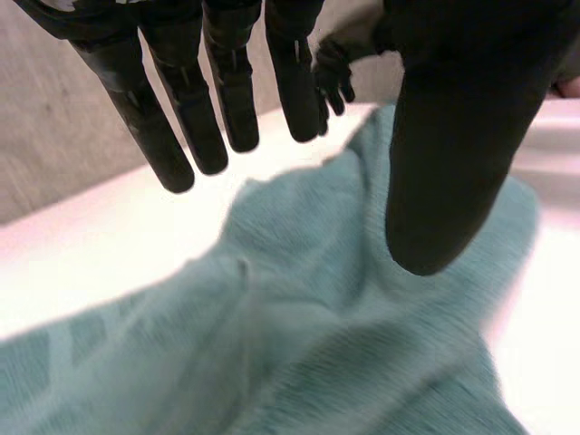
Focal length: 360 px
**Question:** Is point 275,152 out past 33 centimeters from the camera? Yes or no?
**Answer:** Yes

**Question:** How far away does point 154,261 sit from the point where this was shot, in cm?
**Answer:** 42.9 centimeters

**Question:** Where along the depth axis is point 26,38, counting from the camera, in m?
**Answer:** 0.553 meters

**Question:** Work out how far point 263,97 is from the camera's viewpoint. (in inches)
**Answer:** 36.8 inches

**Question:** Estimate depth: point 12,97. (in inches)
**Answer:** 21.8 inches

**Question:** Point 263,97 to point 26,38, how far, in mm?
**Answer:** 514 millimeters

